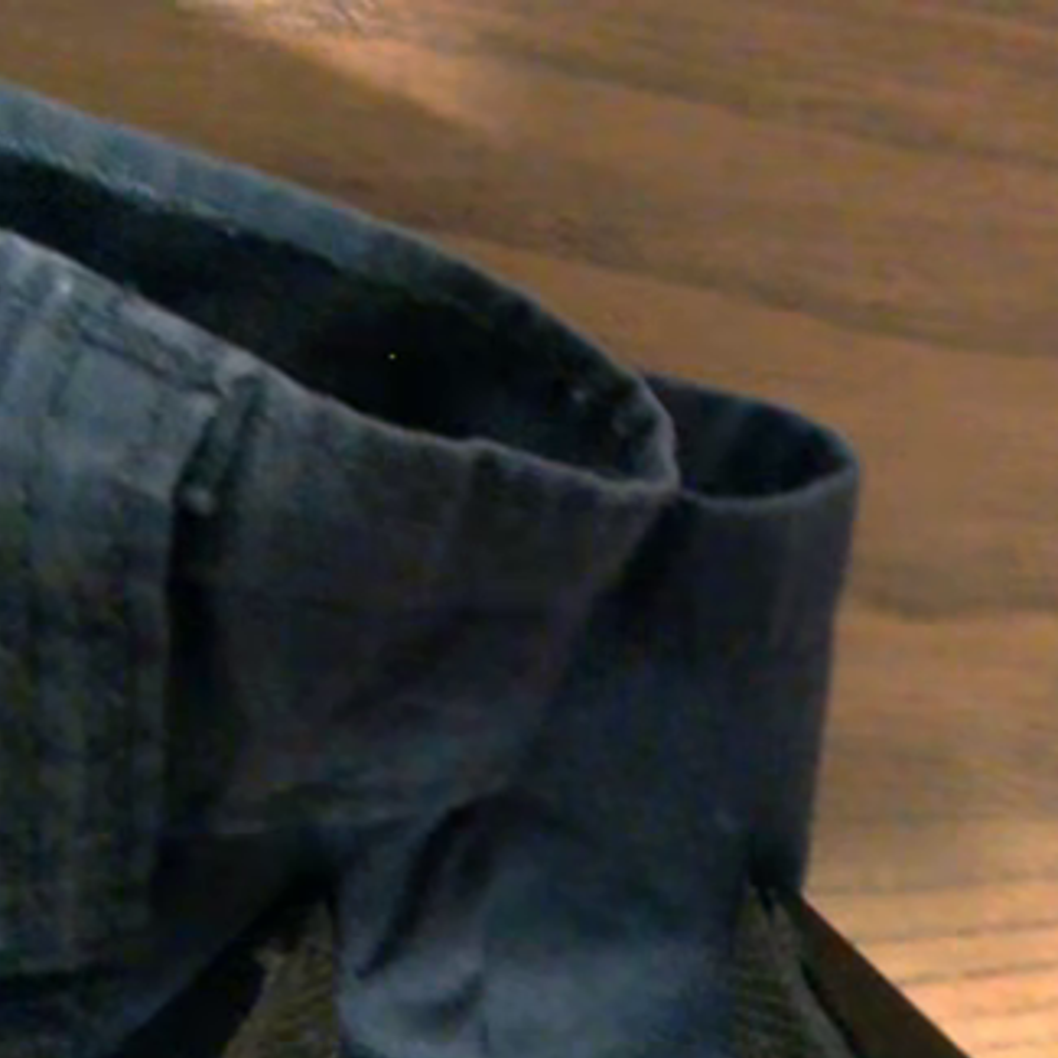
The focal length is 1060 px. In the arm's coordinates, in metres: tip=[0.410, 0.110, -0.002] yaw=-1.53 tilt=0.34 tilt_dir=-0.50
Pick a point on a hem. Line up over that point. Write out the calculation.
Hem: at (574, 815)
Going straight down, the gripper lands at: (518, 940)
Offset right in the image ≈ 0.004 m
Offset up in the image ≈ 0.012 m
Image right, in the arm's axes = (cos(yaw), sin(yaw)) = (cos(-1.53), sin(-1.53)) = (0.041, -0.999)
Image up, in the arm's axes = (-sin(yaw), cos(yaw)) = (0.999, 0.041)
Move = offset right × image right + offset up × image up = 0.004 × (0.041, -0.999) + 0.012 × (0.999, 0.041) = (0.012, -0.004) m
Target = tip + move = (0.410, 0.110) + (0.012, -0.004) = (0.422, 0.106) m
Length of the move = √(0.012² + (-0.004)²) = 0.013 m
Already lined up (within 0.02 m)? 0.013 < 0.02, so yes
